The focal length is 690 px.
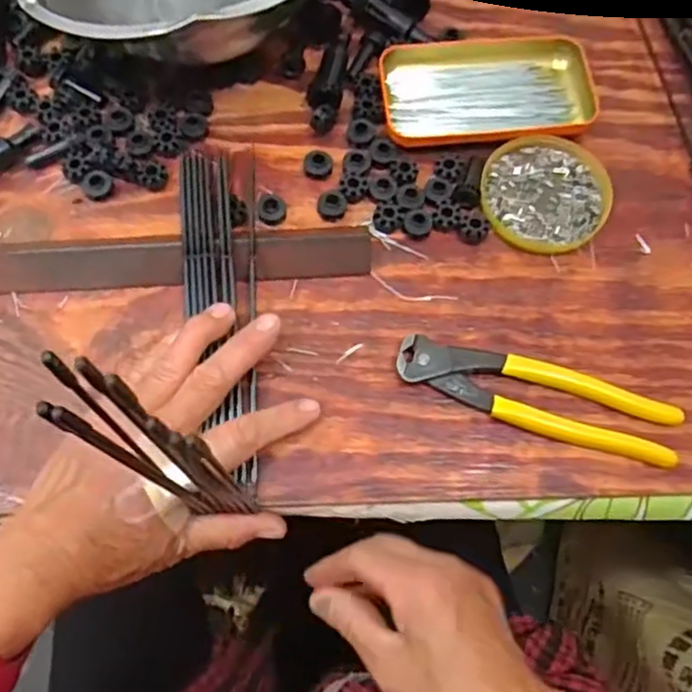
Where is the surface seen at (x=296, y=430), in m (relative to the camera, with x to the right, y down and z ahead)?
(-0.028, 0.048, 0.396)

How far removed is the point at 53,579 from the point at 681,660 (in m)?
0.69

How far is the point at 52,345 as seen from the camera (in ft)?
1.37

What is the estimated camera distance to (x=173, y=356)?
38.3cm

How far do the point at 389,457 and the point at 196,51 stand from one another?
11.75 inches

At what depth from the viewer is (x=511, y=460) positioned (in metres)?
0.40

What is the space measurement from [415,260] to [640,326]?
0.15 m

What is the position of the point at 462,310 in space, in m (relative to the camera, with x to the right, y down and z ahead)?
(0.073, -0.022, 0.433)

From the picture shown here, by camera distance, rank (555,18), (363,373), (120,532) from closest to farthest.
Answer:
(120,532), (363,373), (555,18)

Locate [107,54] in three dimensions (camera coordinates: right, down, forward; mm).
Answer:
(-167, -204, 484)

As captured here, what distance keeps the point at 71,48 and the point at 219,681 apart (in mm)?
499

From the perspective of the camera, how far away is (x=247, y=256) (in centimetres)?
42.6

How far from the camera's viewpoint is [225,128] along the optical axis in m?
0.48

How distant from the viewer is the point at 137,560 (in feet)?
1.16

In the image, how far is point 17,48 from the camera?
0.49 metres

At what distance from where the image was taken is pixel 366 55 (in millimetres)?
495

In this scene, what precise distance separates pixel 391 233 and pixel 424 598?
0.22 m

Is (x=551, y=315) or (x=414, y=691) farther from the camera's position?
(x=551, y=315)

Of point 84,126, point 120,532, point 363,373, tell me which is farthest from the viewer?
point 84,126

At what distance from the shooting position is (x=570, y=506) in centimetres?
41.5

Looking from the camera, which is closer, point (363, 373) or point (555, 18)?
point (363, 373)

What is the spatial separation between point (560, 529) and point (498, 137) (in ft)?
2.66

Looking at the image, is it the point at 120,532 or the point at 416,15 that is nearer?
the point at 120,532
